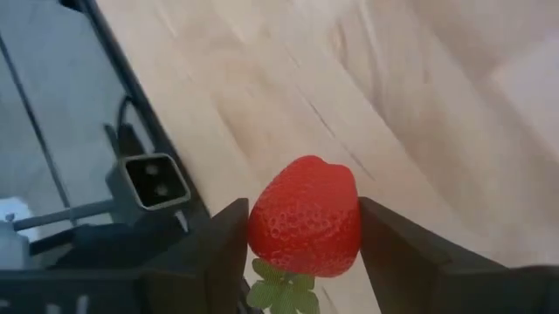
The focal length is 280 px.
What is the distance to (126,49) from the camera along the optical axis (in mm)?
262

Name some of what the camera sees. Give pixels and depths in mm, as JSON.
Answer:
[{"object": "red strawberry", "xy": [305, 215], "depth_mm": 92}]

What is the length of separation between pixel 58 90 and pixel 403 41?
36.2cm

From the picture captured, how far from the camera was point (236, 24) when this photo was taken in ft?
0.673

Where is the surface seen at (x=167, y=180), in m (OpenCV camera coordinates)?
(-0.086, 0.017, 0.221)

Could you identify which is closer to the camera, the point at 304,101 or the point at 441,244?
the point at 441,244

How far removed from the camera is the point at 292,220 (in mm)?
92

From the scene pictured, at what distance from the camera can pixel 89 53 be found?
0.289 m

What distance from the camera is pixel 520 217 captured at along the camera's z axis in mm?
139

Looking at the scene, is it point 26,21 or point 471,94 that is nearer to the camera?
point 471,94

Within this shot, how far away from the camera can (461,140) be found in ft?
0.484

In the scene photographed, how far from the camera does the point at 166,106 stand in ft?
0.799

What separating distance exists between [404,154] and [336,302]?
0.106 metres

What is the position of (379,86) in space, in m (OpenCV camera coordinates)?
(0.060, -0.042, 0.164)

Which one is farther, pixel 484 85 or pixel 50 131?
pixel 50 131

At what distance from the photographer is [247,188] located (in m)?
0.212

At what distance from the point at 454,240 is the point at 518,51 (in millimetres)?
100

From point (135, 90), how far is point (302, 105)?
0.167 metres
